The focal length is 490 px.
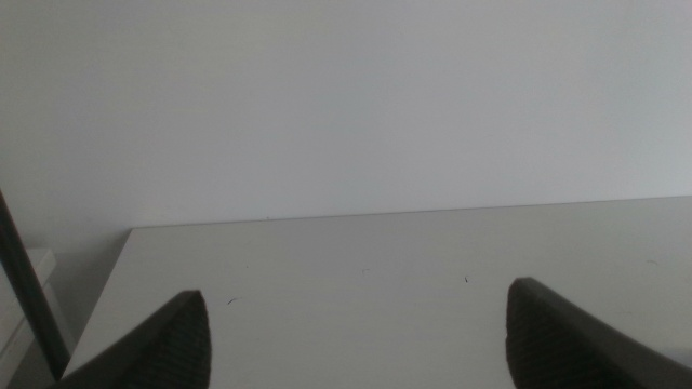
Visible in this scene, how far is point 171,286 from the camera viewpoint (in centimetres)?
56.1

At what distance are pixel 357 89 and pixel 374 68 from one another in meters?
0.03

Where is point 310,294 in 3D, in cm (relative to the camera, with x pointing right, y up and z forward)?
(-3.9, -11.1, 54.7)

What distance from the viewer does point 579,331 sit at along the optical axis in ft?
0.29

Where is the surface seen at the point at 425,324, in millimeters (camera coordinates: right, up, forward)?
(83, -135, 509)

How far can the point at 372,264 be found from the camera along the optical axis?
59.7 centimetres

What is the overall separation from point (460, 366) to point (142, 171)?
443 millimetres

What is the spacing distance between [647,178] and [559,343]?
0.70 m

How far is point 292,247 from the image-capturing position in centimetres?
62.6

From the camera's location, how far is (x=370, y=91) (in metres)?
0.60

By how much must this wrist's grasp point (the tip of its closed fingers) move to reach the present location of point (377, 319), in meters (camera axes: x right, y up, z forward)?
(0.030, -0.099, 0.393)

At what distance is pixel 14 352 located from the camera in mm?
525

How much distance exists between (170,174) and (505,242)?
1.445 feet

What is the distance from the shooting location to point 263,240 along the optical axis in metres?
0.64

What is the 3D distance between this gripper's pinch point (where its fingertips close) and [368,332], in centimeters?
39.2

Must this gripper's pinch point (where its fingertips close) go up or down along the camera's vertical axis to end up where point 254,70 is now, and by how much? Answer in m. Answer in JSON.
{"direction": "up", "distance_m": 0.176}

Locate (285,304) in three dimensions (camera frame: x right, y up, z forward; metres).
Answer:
(-0.065, -0.119, 0.534)

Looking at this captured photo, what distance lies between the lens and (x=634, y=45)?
0.59m

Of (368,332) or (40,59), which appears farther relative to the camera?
(40,59)

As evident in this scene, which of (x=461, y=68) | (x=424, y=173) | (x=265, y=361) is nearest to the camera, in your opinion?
(x=265, y=361)

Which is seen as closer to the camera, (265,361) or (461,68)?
(265,361)

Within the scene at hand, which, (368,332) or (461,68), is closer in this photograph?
(368,332)

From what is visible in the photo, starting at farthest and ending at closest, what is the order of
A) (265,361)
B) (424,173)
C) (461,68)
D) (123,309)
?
1. (424,173)
2. (461,68)
3. (123,309)
4. (265,361)

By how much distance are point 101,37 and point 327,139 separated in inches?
10.97

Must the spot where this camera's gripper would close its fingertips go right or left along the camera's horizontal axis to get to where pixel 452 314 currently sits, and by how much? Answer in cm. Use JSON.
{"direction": "right", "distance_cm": 11.0}

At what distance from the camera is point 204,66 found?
0.57 m

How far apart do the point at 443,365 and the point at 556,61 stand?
1.264 feet
